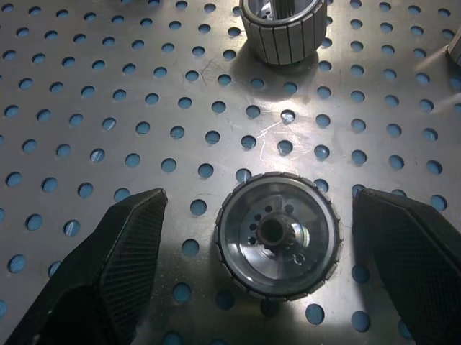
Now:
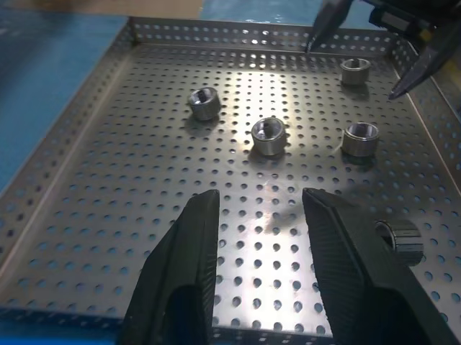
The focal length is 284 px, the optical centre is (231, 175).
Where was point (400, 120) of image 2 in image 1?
out of view
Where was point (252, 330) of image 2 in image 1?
out of view
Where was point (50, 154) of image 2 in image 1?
out of view
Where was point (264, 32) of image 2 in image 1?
out of view
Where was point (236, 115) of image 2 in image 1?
out of view
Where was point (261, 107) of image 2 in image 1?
out of view
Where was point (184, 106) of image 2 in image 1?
out of view
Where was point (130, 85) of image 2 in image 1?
out of view
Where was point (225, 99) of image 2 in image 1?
out of view
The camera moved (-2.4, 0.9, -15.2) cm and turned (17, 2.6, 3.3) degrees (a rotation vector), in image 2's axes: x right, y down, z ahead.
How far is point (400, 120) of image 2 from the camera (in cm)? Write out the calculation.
Same point in image 1: out of view, so can't triangulate
Depth by eye ≈ 31.9 cm
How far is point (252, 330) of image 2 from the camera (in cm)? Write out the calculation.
Same point in image 1: out of view, so can't triangulate
Depth by eye ≈ 17.4 cm
